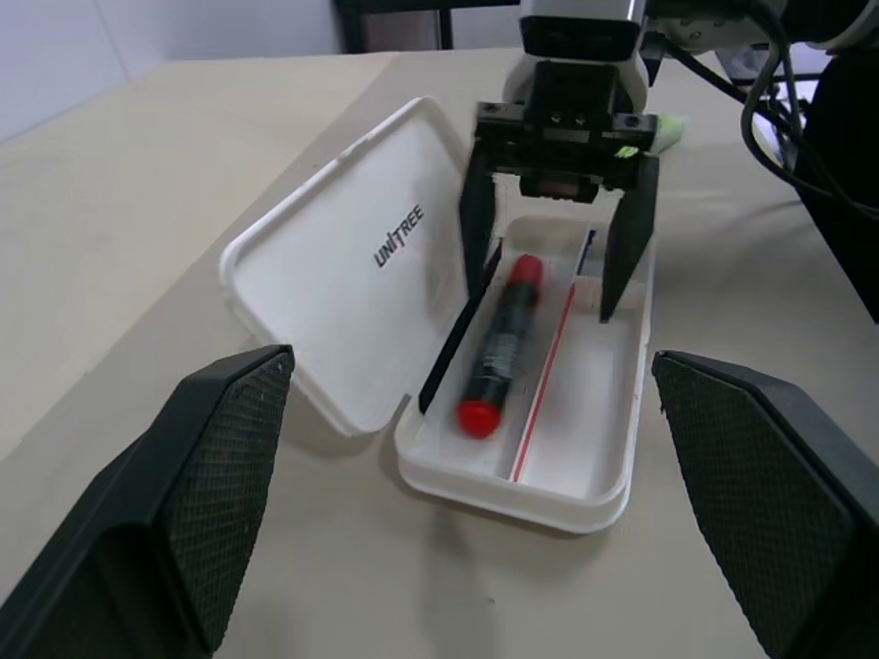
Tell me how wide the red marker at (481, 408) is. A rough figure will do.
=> 18 mm
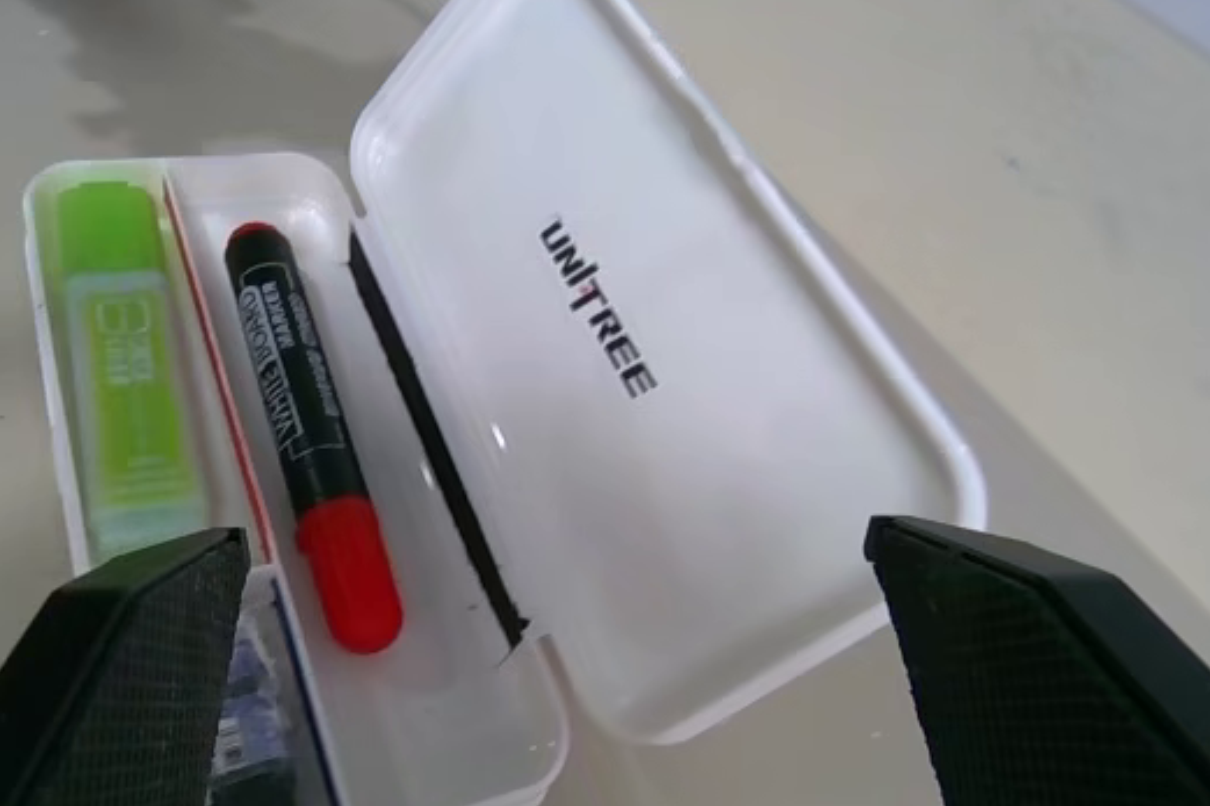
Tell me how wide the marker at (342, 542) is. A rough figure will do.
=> 18 mm
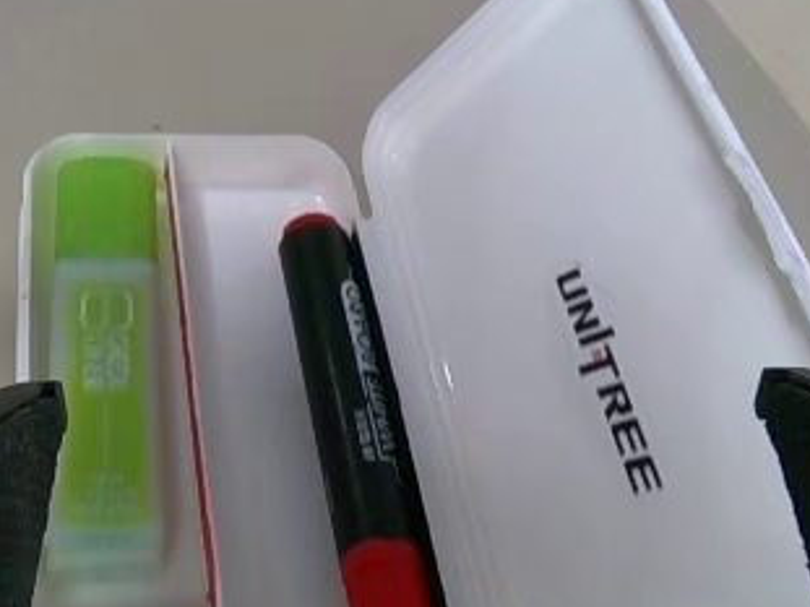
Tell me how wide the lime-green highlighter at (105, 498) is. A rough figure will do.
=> 25 mm
